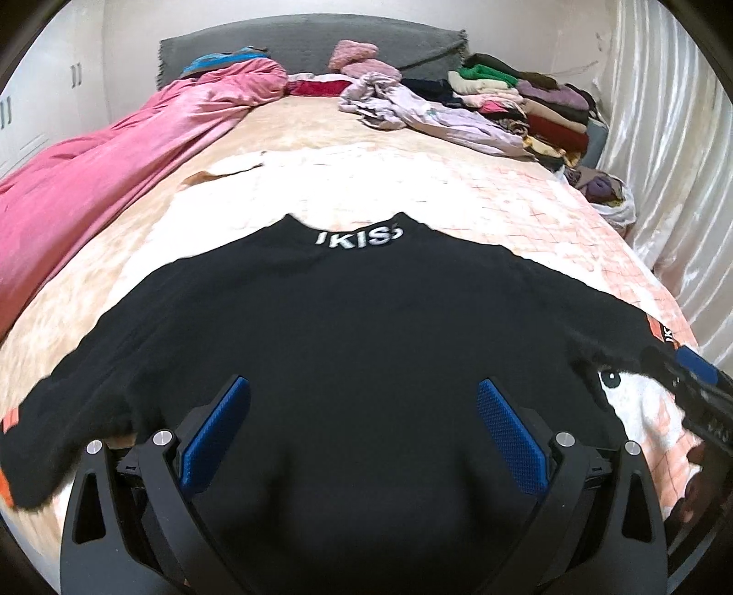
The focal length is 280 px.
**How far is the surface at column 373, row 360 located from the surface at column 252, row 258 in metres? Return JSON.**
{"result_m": 0.147}

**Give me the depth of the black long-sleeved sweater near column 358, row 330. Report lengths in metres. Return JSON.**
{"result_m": 0.217}

